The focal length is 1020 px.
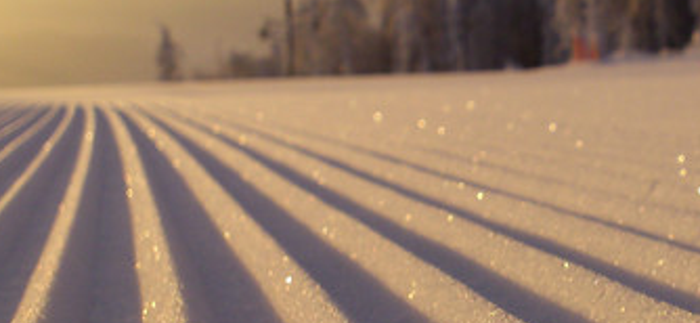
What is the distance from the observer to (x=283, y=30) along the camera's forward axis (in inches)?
2026

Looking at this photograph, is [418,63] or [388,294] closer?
[388,294]

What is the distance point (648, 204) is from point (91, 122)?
10.3m

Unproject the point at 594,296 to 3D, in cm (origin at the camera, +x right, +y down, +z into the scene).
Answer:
(69, 39, 285)

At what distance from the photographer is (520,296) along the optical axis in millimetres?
2994

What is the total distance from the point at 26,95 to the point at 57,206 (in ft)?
90.9

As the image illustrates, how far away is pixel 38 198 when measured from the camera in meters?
6.05

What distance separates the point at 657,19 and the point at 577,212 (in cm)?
4818

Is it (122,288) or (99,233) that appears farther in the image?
(99,233)

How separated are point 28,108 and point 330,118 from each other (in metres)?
11.2

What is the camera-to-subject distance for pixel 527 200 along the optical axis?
4.52m

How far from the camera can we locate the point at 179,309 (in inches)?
126

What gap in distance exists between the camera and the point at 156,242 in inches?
170

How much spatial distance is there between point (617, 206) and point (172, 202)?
241 cm

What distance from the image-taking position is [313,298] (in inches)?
125

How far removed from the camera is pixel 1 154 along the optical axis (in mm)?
8894

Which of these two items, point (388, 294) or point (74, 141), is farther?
point (74, 141)

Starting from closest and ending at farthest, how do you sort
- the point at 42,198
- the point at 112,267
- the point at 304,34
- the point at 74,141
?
the point at 112,267 → the point at 42,198 → the point at 74,141 → the point at 304,34

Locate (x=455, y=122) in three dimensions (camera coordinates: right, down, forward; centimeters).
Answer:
(91, -33, 869)

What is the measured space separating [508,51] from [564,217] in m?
54.7

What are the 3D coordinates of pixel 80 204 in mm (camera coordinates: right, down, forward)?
(-1356, 213, 5605)

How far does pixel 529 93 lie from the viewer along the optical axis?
12627mm

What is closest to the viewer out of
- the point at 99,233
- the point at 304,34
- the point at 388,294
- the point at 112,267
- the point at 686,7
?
the point at 388,294
